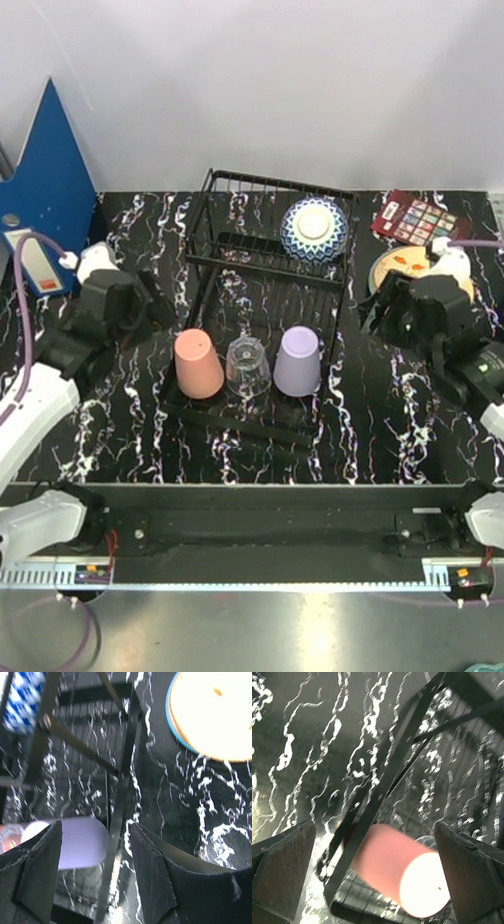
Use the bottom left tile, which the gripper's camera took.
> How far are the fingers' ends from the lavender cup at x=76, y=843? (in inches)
5.5 inches
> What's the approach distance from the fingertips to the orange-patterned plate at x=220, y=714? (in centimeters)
21.8 centimeters
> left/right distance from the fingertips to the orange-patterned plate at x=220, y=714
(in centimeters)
Right 19.2 centimeters
